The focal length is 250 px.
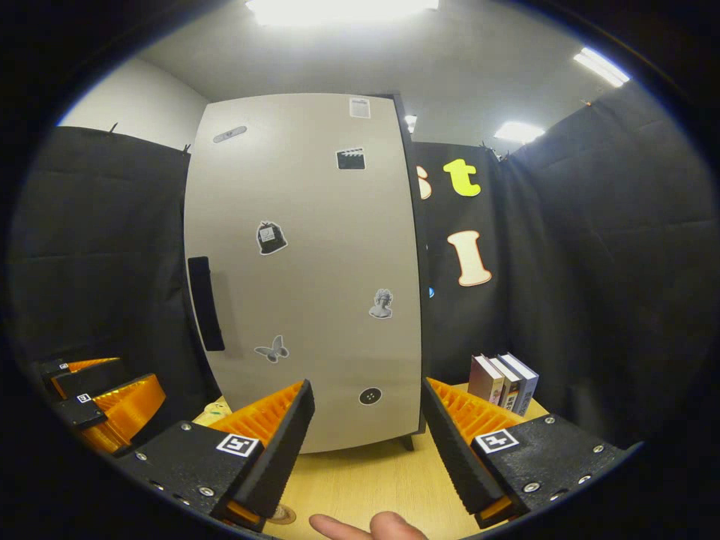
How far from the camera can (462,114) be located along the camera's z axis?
1965mm

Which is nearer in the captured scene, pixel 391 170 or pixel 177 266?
pixel 391 170

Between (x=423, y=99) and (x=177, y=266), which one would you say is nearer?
(x=177, y=266)

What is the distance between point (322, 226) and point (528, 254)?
3.292ft

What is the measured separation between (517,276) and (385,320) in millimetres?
892

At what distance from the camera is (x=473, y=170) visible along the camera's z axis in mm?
1146

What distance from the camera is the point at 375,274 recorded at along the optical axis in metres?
0.35

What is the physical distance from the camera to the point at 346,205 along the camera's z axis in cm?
33.3

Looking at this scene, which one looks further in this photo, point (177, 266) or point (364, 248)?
point (177, 266)

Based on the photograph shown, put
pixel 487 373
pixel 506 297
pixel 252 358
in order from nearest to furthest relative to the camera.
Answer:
pixel 252 358
pixel 487 373
pixel 506 297

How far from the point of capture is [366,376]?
1.154 ft

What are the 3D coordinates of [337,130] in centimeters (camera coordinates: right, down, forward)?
(-3.8, -25.4, 32.0)

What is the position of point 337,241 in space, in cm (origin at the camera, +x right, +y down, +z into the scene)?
(-3.2, -4.5, 33.2)

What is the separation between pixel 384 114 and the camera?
0.34 metres

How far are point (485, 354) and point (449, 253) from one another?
0.56 m

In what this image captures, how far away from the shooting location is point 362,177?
339 mm

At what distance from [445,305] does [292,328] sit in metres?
0.82

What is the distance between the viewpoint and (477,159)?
116.3cm

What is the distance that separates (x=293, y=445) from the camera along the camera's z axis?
88mm

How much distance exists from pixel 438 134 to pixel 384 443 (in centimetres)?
329.9

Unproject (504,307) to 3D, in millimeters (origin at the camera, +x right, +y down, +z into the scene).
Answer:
(674, 193, 958)

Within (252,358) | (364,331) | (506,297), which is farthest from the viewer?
(506,297)

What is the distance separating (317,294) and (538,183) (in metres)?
1.15
